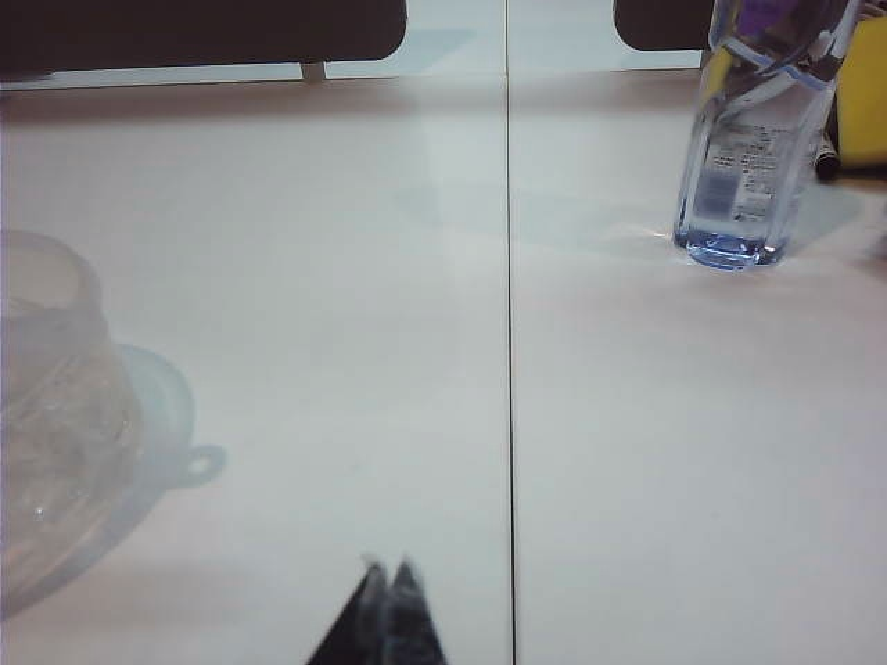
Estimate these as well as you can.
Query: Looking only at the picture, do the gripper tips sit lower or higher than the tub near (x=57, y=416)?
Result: lower
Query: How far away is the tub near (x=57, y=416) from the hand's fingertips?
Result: 7in
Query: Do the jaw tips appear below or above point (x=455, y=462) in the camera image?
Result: below
